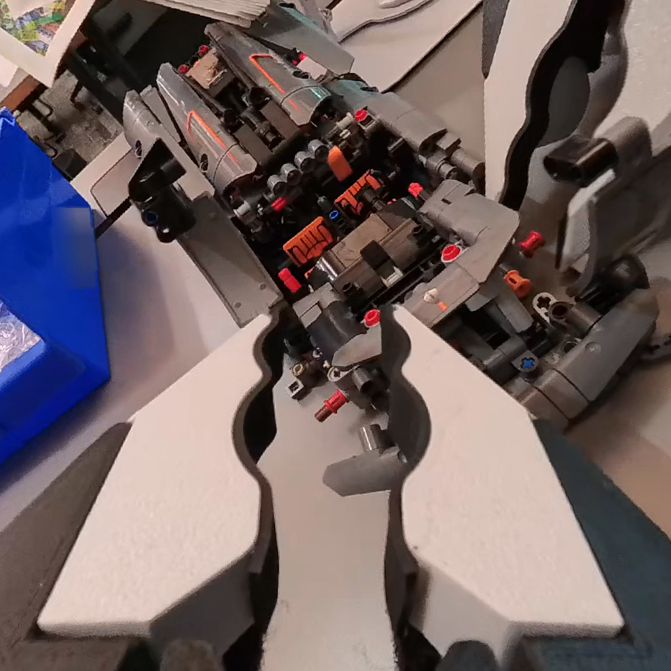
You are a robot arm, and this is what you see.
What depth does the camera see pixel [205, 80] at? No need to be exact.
Somewhere near 0.28 meters.

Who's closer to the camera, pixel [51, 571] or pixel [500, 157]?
Pixel [51, 571] is nearer.

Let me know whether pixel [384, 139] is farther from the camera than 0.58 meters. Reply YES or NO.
NO

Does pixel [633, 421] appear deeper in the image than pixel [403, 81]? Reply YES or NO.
NO

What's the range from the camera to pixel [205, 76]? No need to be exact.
0.28 meters.

